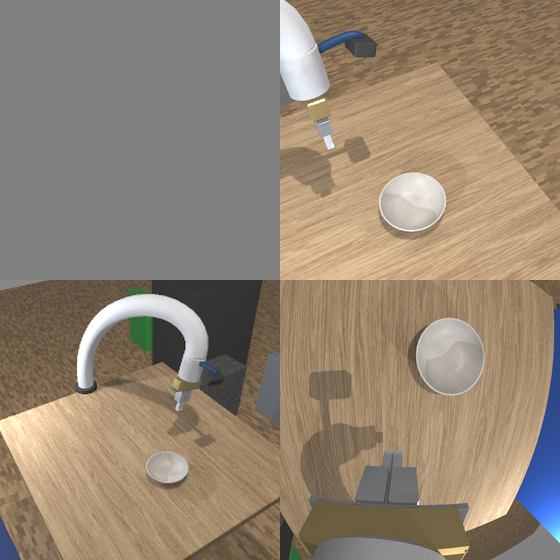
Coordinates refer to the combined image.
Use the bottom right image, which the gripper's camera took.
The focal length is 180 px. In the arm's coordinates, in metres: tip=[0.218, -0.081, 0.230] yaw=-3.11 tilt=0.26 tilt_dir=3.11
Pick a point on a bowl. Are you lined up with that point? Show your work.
Bowl: pixel (450, 356)
Going straight down, the gripper lands at: (378, 415)
Error right in the image: about 0.126 m
Error up in the image: about 0.103 m
Image right, in the arm's axes = (cos(yaw), sin(yaw)) = (cos(-3.11), sin(-3.11)) = (-1.000, -0.032)
Image up, in the arm's axes = (-sin(yaw), cos(yaw)) = (0.032, -1.000)
Move = error right * image right + error up * image up = 0.126 * (-1.000, -0.032) + 0.103 * (0.032, -1.000) = (-0.123, -0.107) m
Target = tip + move = (0.218, -0.081) + (-0.123, -0.107) = (0.095, -0.188) m
Distance to move = sqrt((-0.123)^2 + (-0.107)^2) = 0.163 m
Lined up (within 0.02 m)? 0.163 >= 0.02, so no
